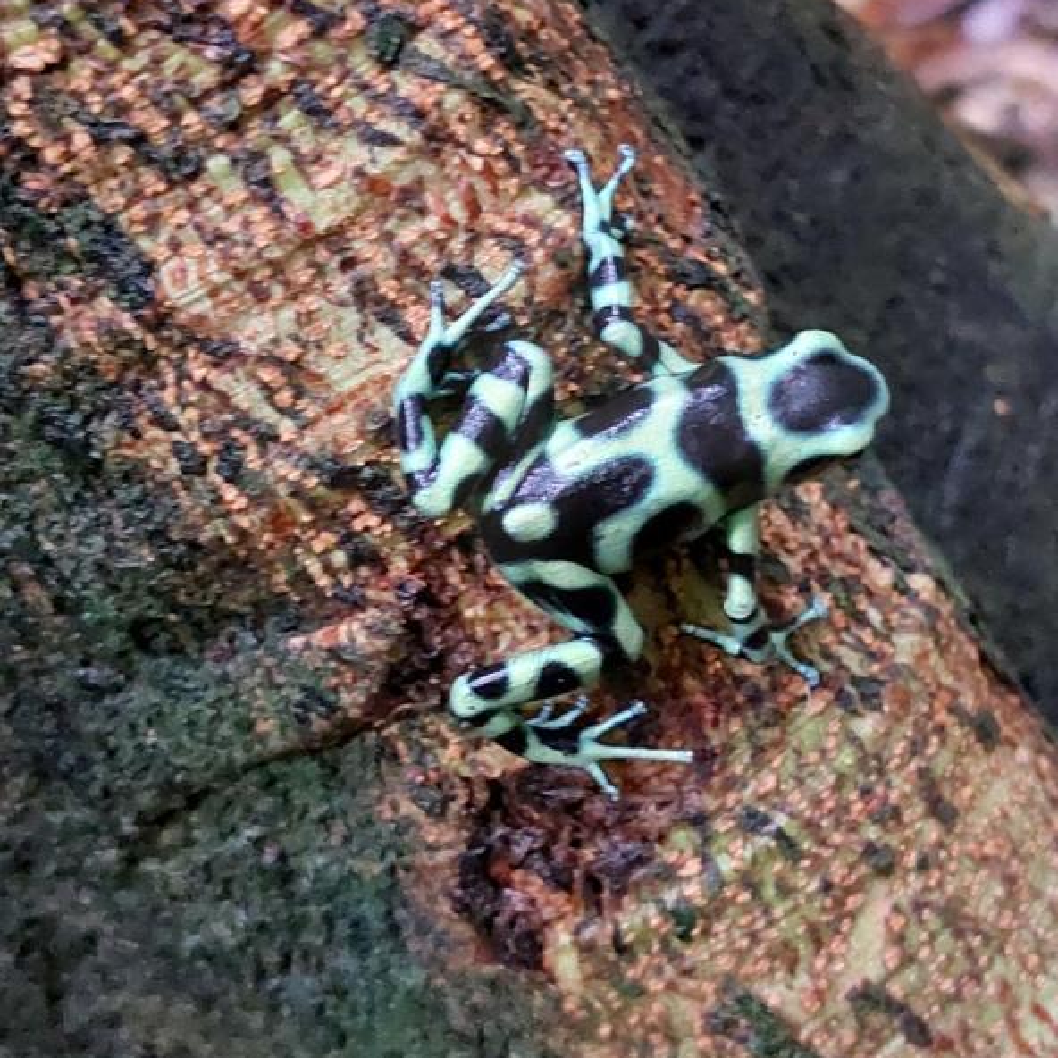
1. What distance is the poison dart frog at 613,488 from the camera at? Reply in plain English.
Approximately 181 mm.
